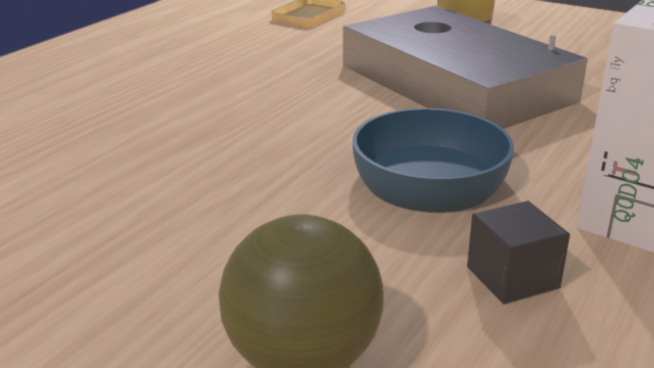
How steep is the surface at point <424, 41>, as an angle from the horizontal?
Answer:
0°
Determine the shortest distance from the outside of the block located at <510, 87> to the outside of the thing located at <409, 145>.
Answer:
0.025 m
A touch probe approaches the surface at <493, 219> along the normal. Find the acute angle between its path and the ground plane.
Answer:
90°
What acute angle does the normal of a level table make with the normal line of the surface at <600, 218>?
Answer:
90°
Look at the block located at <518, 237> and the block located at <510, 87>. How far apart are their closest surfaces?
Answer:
0.139 m
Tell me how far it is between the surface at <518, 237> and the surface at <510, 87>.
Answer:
0.189 m
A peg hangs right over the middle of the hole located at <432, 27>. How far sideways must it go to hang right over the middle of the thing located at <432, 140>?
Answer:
0.190 m
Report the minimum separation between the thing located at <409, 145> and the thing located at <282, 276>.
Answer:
0.094 m
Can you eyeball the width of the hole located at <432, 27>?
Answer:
0.030 m
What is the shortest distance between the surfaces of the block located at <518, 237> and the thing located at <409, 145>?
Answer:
0.042 m
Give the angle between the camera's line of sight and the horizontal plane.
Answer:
29°
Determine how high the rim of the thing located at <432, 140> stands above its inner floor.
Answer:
0.023 m
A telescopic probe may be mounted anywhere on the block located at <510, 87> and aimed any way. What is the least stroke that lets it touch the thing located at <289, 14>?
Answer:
0.102 m
